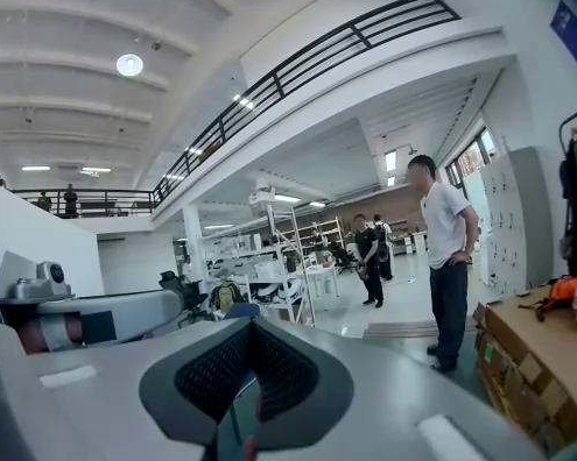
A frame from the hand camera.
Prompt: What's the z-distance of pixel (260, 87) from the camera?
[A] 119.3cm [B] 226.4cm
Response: [B]

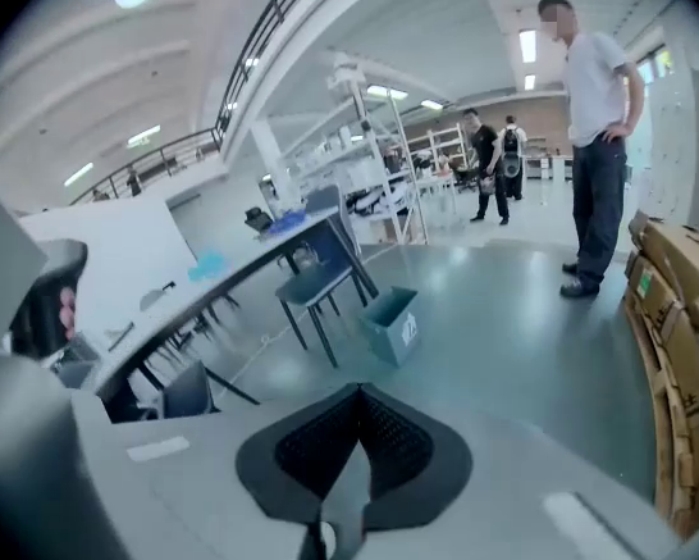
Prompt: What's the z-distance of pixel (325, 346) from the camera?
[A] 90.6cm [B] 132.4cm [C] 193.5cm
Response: [A]

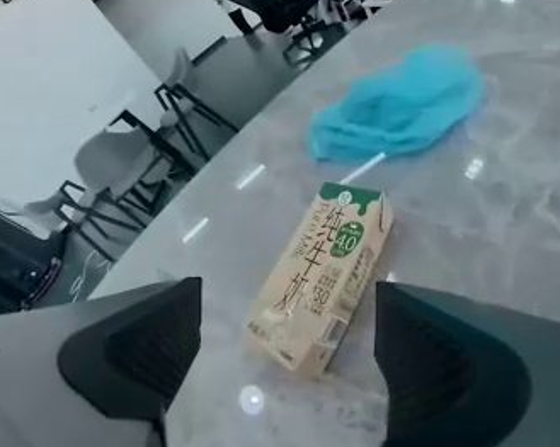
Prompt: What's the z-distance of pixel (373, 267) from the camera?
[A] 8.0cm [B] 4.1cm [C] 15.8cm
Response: [C]

